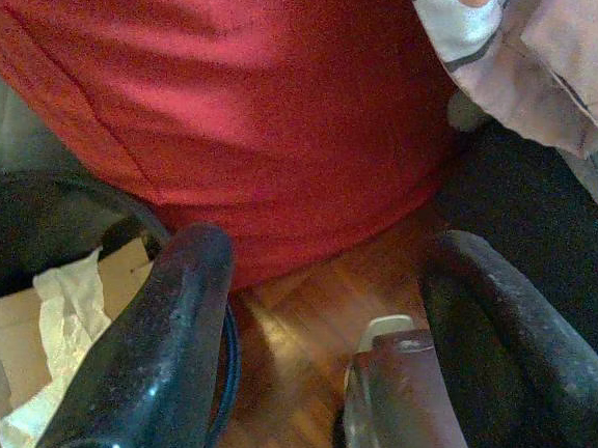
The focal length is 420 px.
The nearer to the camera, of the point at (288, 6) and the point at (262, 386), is the point at (288, 6).
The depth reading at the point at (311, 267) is 591 mm.
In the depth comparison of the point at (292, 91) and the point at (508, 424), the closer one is the point at (508, 424).
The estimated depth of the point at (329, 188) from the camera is 381 mm.
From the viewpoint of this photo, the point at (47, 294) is 442 mm away.
